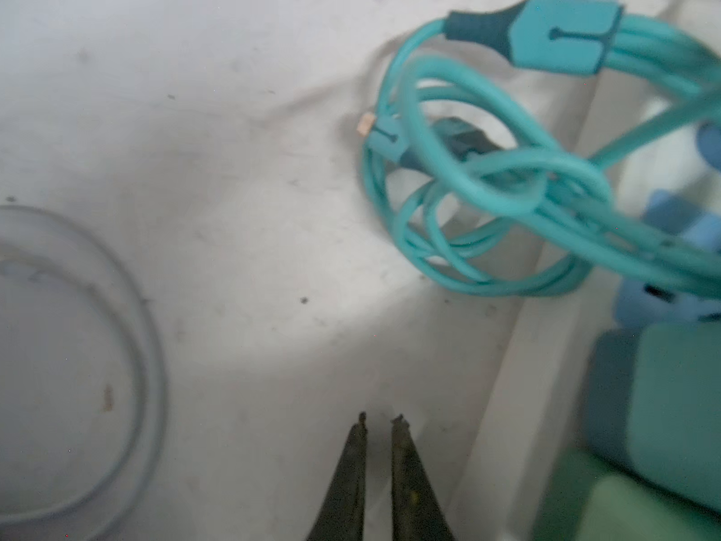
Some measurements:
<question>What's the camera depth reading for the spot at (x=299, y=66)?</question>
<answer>10.4 cm</answer>
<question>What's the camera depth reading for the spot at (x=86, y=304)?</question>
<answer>10.4 cm</answer>
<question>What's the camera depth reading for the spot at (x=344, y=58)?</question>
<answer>10.3 cm</answer>
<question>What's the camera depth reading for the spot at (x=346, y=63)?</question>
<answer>10.3 cm</answer>
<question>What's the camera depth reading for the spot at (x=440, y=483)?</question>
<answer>9.8 cm</answer>
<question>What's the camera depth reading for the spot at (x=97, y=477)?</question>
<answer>10.1 cm</answer>
